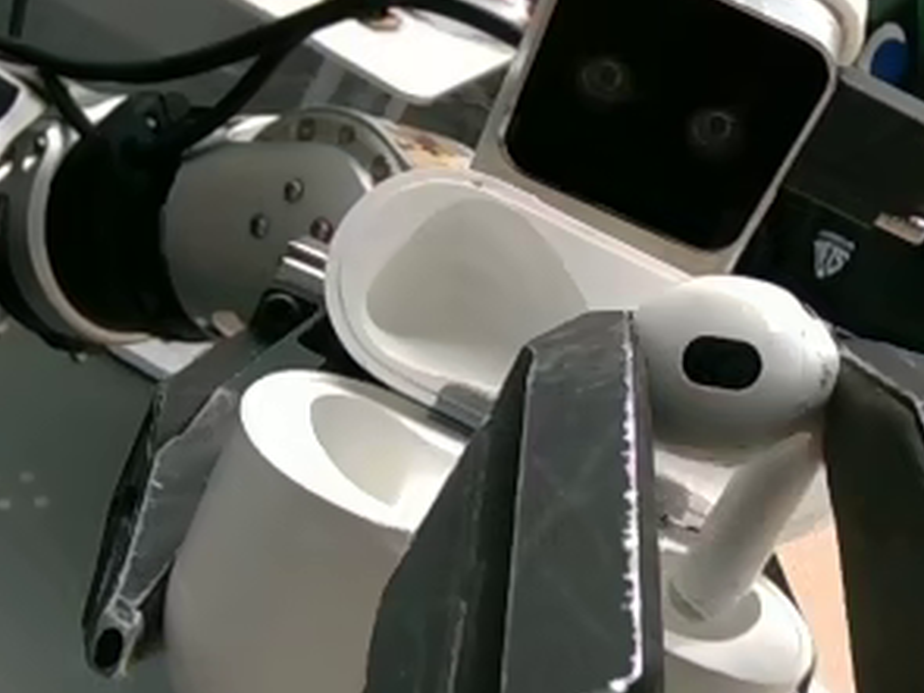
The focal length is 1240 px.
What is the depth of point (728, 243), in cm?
18.2
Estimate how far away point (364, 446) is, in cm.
14.4
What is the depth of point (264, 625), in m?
0.10
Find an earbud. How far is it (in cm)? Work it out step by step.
Position in the image: (743, 365)
Endpoints: (724, 276), (756, 449)
Apparent span = √((756 - 724)² + (449 - 276)²) = 176 px
Actual span ≈ 1.4 cm
Distance from the camera = focal length × actual span / apparent span = 1240 × 1.4 / 176 = 9.9 cm
